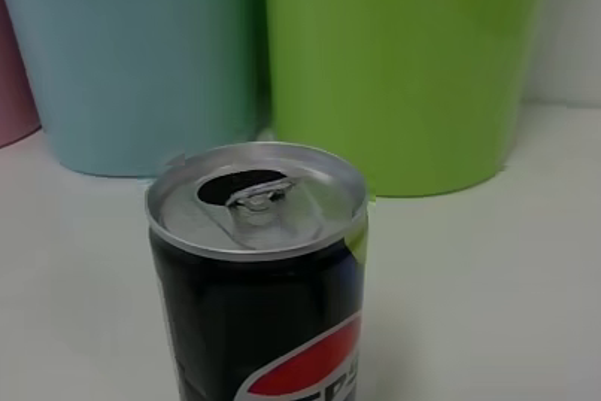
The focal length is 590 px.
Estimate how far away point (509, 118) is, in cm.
33.1
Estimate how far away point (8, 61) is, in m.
0.395
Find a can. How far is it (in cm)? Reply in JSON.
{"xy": [260, 276], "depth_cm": 12.1}
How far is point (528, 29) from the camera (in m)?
0.300
